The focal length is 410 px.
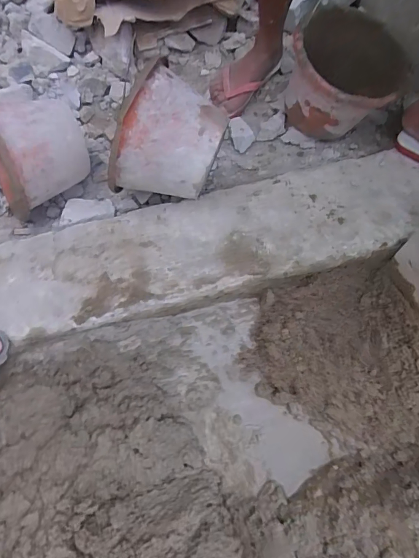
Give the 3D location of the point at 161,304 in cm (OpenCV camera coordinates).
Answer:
(-8.4, 4.4, 72.8)

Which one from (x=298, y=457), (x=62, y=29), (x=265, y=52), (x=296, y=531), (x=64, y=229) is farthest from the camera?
(x=62, y=29)

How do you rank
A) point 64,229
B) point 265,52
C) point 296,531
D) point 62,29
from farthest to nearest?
point 62,29 > point 265,52 > point 64,229 > point 296,531

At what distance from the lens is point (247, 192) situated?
82.0cm

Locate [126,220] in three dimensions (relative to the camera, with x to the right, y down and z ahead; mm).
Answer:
(-160, -114, 797)

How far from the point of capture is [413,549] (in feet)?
1.87

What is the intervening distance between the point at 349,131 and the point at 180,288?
564 millimetres

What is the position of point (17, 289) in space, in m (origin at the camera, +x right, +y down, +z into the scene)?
(-0.345, 0.019, 0.737)

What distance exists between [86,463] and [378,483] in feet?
1.45

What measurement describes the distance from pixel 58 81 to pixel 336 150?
733 millimetres

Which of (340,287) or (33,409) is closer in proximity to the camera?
(33,409)

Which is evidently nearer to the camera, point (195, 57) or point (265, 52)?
point (265, 52)

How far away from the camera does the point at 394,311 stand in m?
0.75

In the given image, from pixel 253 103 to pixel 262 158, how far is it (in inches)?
7.31

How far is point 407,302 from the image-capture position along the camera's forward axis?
0.75 meters

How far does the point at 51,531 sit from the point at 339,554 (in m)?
0.41

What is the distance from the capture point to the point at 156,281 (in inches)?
28.81

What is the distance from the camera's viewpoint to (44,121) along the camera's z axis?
0.76 metres

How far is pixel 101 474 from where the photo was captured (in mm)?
620

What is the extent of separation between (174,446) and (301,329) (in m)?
0.29

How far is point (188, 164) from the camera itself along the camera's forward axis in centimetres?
71.4

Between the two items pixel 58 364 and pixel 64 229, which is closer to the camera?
pixel 58 364

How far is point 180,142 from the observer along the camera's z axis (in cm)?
69.8
